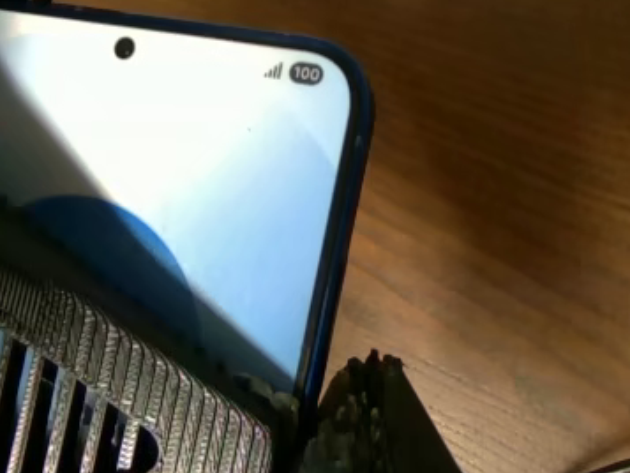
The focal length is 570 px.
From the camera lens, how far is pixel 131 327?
0.08 m

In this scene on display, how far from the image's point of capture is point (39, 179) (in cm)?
9.4

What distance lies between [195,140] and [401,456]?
0.05m

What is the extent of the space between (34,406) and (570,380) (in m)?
0.20

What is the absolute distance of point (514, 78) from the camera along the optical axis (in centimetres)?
24.4

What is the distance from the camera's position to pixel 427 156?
25.8 centimetres

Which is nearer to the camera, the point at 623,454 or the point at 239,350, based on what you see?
the point at 239,350

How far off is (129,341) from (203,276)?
1.4 cm

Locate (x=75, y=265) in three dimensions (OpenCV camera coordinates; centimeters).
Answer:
(-3.3, 0.4, 8.2)

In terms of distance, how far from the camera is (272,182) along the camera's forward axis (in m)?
0.08

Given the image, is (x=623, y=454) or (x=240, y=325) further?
(x=623, y=454)

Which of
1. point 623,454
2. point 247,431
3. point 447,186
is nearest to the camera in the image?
point 247,431

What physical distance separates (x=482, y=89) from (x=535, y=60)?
25 mm

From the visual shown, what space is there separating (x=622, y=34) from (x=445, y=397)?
169 millimetres

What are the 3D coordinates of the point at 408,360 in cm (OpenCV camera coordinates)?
(4.1, 5.5, 25.4)

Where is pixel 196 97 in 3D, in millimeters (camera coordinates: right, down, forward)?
(-17, -21, 85)

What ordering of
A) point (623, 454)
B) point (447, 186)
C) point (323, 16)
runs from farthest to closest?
point (323, 16) > point (447, 186) > point (623, 454)

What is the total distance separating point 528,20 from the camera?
0.24 metres

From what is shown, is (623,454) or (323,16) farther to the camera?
(323,16)

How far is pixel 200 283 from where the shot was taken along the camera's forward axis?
8.5 cm

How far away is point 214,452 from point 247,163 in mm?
39

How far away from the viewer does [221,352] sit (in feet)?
0.27

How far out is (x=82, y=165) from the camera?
0.298ft
